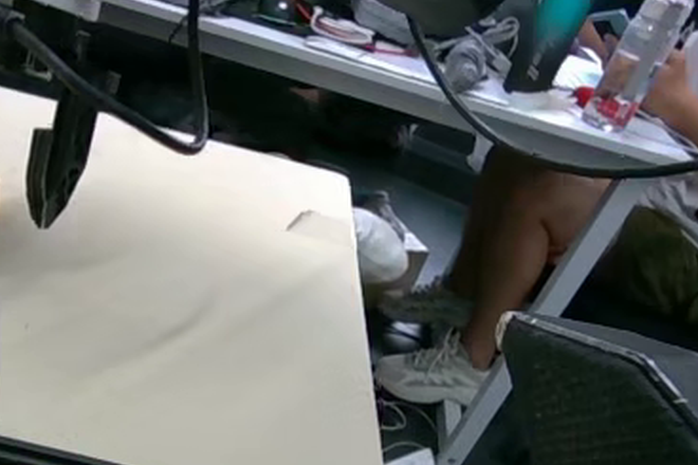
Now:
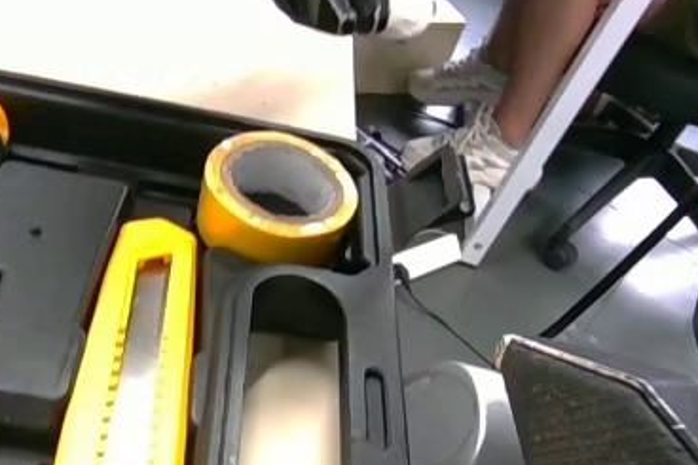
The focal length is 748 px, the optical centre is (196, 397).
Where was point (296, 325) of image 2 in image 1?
out of view
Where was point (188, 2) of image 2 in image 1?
[222, 336]
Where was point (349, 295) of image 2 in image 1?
out of view
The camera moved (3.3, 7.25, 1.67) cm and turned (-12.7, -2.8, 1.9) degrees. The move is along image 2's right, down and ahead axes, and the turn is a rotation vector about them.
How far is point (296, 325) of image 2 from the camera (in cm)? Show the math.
Same point in image 1: out of view, so can't triangulate
Depth ≈ 21.9 cm
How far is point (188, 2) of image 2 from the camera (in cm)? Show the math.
Same point in image 1: (222, 336)
Lens distortion: small
Without the rotation = (222, 336) rotated by (12.7, 2.8, -1.9) degrees = (256, 161)
Parallax in y = 161 − 2 = 159 px
Pixels from centre = 161 − 397 = -236 px
Depth = (focal length × move down − pixels from centre × move ahead) ÷ parallax = (748 × 7.25 − (-236) × 1.67) ÷ 159 = (5423 − (-394.12)) ÷ 159 = 5817.12 ÷ 159 = 36.6 cm
